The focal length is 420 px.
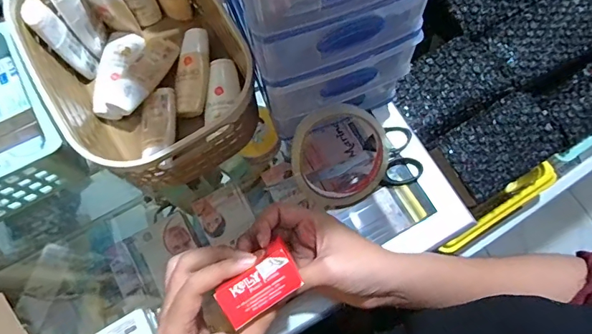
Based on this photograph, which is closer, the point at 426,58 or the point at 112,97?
the point at 112,97

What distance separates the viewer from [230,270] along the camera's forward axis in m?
0.297

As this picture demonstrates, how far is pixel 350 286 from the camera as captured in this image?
1.064 ft

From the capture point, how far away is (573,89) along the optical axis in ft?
1.788

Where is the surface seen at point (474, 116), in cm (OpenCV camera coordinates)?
(21.8, -6.2, 49.8)

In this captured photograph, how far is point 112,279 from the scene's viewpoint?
80.4cm

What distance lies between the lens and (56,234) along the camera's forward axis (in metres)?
0.800

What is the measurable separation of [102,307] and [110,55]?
22.51 inches

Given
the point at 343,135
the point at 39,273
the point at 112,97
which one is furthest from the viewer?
the point at 39,273

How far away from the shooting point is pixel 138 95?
40.7 centimetres

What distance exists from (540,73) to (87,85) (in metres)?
0.553

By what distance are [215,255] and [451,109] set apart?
1.132ft

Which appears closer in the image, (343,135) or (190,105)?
(190,105)

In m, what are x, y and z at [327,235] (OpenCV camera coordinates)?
(0.026, 0.056, 0.344)

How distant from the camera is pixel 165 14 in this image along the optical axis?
466 mm

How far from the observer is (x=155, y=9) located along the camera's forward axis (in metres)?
0.449

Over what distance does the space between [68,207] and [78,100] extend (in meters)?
0.463

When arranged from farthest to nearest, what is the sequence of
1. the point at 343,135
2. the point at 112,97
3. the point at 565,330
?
the point at 343,135 > the point at 112,97 > the point at 565,330

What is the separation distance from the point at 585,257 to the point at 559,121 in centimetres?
21.9

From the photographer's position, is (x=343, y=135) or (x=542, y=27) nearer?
(x=343, y=135)

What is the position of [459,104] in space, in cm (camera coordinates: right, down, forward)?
(20.3, -7.8, 50.7)

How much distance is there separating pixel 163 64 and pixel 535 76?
0.468 metres

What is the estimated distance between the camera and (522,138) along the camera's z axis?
48.4 centimetres
